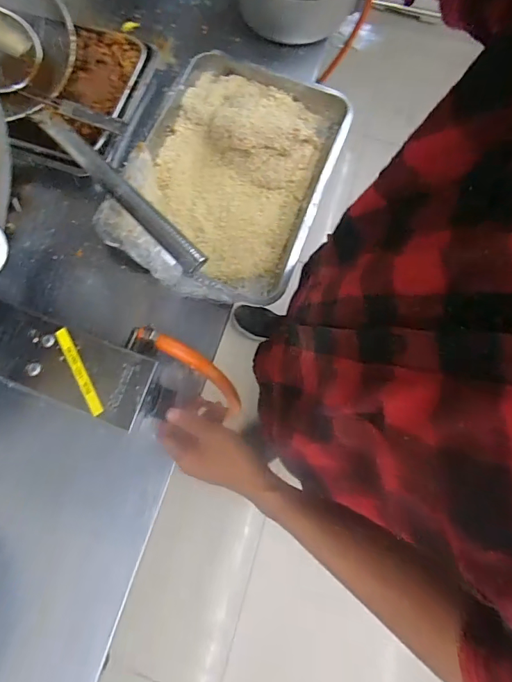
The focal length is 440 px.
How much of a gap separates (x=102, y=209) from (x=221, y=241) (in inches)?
7.15

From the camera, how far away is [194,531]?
59.59 inches

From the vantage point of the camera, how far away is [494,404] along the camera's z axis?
0.235m

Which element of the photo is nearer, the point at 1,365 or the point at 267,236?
the point at 1,365

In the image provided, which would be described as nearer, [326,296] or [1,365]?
[326,296]

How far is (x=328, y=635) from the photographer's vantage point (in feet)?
5.065

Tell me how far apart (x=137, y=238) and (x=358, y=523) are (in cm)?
41.4

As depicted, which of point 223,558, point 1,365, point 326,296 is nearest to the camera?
point 326,296

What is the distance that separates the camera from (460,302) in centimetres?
24.5

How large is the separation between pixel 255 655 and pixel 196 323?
118.7cm

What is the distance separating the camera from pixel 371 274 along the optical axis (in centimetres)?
32.5

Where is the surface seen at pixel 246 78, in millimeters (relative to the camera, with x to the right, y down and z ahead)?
(-14, -451, 665)

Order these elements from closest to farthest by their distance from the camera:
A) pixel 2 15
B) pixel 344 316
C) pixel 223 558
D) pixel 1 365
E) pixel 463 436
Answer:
1. pixel 463 436
2. pixel 344 316
3. pixel 1 365
4. pixel 2 15
5. pixel 223 558

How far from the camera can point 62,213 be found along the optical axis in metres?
0.632

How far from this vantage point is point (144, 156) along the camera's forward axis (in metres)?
0.610

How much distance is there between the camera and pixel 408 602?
467 mm

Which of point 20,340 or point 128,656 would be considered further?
point 128,656

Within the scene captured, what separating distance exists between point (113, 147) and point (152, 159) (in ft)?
0.212

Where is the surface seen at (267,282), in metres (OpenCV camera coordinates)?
(0.013, -0.092, 0.637)

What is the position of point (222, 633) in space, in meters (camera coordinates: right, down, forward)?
(-0.116, 0.773, 1.477)

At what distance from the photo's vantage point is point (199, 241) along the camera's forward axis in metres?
0.642

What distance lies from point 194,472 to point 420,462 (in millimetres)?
328

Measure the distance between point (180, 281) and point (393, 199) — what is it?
0.357 metres
